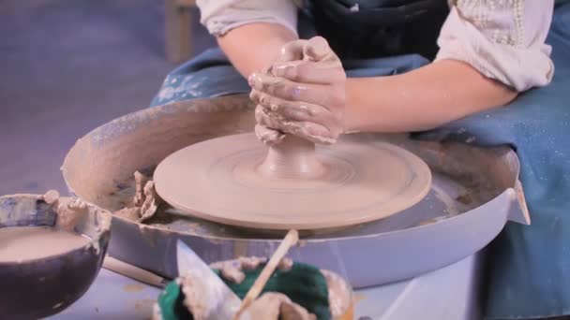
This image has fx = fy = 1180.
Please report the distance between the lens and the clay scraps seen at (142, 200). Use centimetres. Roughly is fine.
Roughly 128 centimetres.
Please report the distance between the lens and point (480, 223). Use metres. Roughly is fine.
Roughly 1.13 metres.
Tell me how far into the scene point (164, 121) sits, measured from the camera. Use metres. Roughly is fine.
Roughly 1.48 metres.
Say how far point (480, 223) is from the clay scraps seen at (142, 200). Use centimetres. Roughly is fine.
Roughly 37 centimetres.
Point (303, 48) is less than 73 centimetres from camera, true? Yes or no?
No.
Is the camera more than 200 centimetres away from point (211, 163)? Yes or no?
No.
